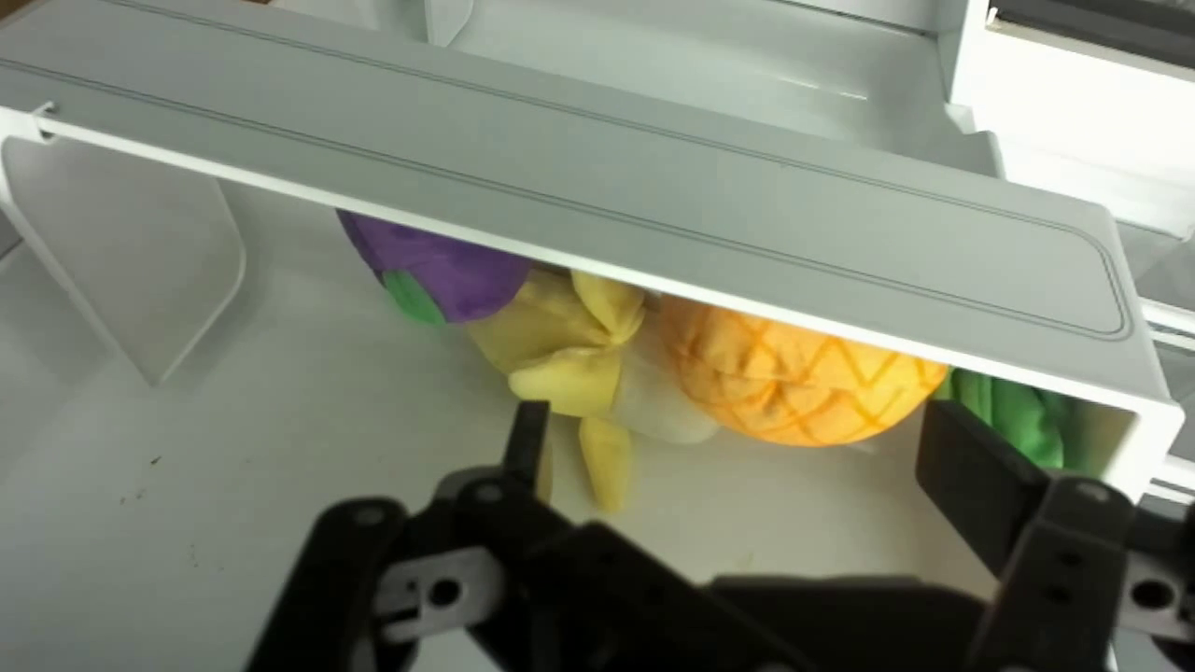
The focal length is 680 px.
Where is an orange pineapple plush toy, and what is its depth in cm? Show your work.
Pixel: (803, 388)
Endpoints: (670, 355), (907, 415)
Span in the image = √((907 − 670)² + (415 − 355)²) = 244 px
Physical span ≈ 8.1 cm
Depth = focal length × physical span ÷ span in the image = 680 × 8.1 ÷ 244 = 22.6 cm
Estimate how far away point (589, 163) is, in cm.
22.1
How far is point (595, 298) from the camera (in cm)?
29.5
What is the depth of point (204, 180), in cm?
30.2
